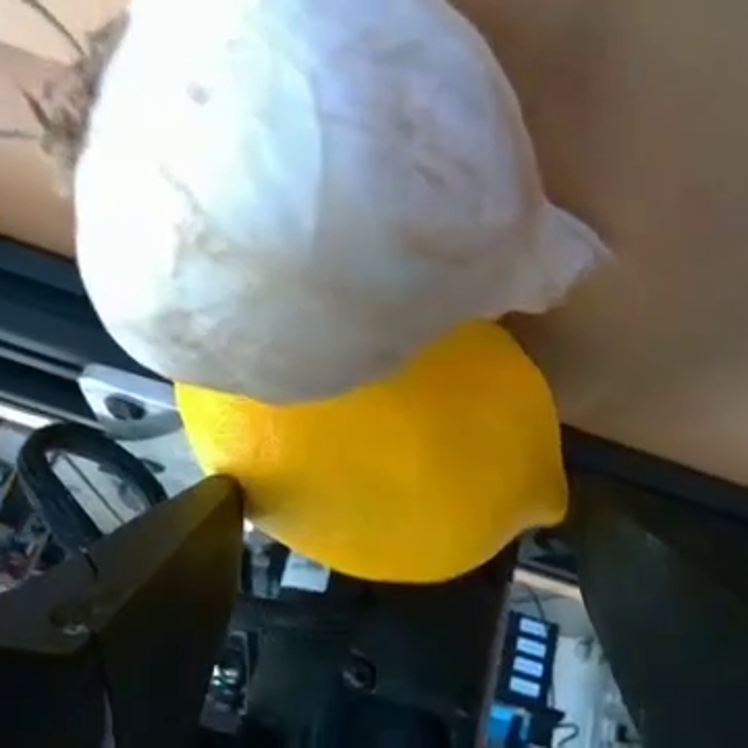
Operator: Suppose the gripper slides to the right. Is it moving away from the white garlic bulb?
Robot: Yes
Operator: Does the white garlic bulb have to move farther from or closer to the camera to get to the yellow lemon?
Robot: farther
Operator: Should the gripper be moved down or up in the picture so that it moves away from the yellow lemon?
Robot: down
Operator: To drag the yellow lemon across to the white garlic bulb, does it go up or down in the image?
Robot: up
